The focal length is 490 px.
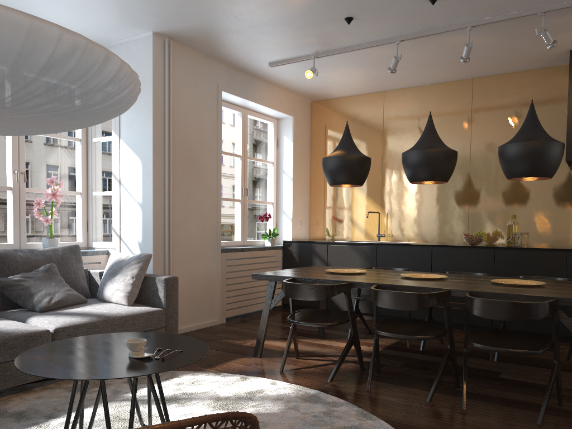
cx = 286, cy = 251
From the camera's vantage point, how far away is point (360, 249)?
5.73 m

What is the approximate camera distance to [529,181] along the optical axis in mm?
5382

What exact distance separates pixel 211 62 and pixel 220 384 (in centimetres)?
338

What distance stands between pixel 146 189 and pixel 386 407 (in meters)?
2.89

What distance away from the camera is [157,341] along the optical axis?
8.27ft

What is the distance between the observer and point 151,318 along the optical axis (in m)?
3.77

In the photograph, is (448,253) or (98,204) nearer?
(448,253)

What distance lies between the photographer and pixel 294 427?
2.59 metres

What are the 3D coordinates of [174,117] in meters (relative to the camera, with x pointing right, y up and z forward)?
(-1.06, 1.28, 4.68)

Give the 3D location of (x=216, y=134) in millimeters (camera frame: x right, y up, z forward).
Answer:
(-731, 1233, 5193)

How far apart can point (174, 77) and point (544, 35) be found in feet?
10.5

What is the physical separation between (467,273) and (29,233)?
5084 centimetres

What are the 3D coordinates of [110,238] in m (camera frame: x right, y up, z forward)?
(-17.25, 1.32, 48.67)

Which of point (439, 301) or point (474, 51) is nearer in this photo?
point (439, 301)

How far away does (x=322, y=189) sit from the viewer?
6.76 m

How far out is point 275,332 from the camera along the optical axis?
4.95 meters

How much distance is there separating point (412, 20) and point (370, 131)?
2.27 m

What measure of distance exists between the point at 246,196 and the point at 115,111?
4.02 metres

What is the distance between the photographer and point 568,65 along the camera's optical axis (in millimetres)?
5143

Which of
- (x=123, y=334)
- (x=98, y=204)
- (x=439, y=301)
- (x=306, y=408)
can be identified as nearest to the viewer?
(x=123, y=334)

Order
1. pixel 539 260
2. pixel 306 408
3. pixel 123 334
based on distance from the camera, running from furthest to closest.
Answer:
1. pixel 539 260
2. pixel 306 408
3. pixel 123 334

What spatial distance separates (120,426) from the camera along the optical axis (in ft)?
8.45

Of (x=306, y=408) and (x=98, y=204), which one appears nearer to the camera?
(x=306, y=408)
